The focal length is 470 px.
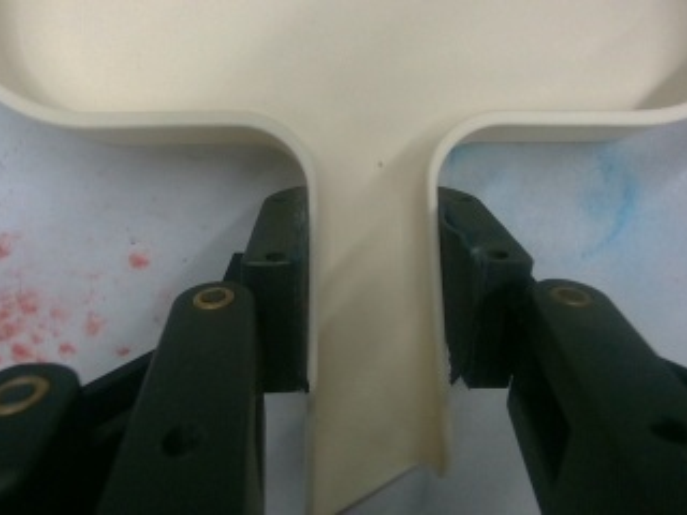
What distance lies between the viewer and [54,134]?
111mm

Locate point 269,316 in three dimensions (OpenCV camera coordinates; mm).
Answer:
(-11, 9, 72)

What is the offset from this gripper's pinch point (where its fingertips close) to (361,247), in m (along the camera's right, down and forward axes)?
(-0.001, 0.002, -0.006)

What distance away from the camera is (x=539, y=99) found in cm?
10.6

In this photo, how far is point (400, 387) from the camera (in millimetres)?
98

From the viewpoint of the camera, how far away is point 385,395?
0.10 metres

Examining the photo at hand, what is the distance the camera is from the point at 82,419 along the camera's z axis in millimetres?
54

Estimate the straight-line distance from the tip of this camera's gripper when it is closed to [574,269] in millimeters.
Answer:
51

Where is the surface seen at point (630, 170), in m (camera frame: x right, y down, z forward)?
(0.071, -0.021, 0.114)

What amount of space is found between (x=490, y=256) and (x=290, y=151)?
4.4 cm

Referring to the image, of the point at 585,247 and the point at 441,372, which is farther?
the point at 585,247

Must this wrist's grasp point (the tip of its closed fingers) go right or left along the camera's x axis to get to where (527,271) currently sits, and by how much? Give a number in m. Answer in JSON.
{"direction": "right", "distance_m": 0.023}

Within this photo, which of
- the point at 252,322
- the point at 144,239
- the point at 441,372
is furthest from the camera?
the point at 144,239

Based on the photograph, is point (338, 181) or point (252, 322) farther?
point (338, 181)

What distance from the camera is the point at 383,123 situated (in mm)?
105

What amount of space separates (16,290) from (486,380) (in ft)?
0.35

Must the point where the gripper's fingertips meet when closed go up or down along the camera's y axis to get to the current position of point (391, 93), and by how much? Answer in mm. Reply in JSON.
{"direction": "up", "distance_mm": 33}

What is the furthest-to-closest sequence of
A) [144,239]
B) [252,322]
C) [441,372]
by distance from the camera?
[144,239] > [441,372] > [252,322]

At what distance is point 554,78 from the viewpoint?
0.349 ft

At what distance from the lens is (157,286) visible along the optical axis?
110 millimetres

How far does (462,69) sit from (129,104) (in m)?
0.08

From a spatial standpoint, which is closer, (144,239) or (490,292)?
(490,292)

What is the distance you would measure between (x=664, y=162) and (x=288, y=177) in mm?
92

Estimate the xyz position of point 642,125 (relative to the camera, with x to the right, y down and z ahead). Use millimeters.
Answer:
(58, -26, 90)

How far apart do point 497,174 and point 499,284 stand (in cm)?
5.0

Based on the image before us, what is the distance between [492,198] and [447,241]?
0.114 feet

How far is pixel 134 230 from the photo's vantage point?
0.364 feet
